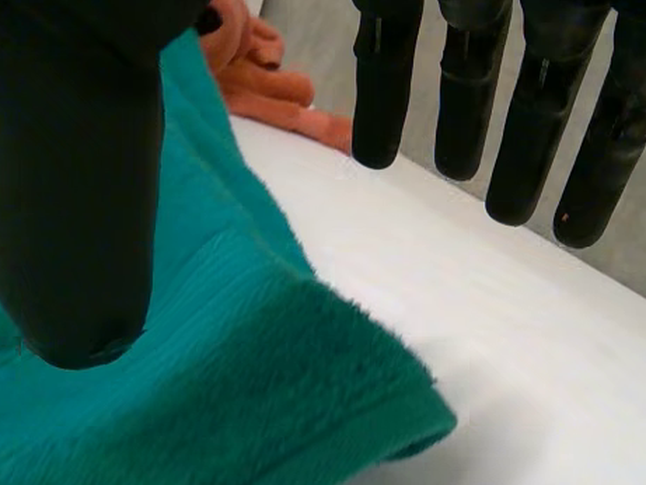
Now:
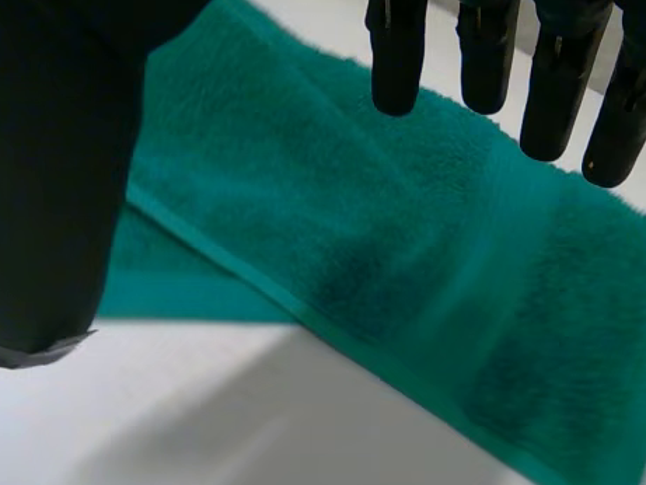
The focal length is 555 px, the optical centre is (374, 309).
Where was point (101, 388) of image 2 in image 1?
out of view
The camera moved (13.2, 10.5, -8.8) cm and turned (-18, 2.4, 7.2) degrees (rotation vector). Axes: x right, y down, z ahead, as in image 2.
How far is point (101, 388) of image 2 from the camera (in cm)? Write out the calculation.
Same point in image 1: out of view, so can't triangulate
Depth by eye ≈ 16.2 cm
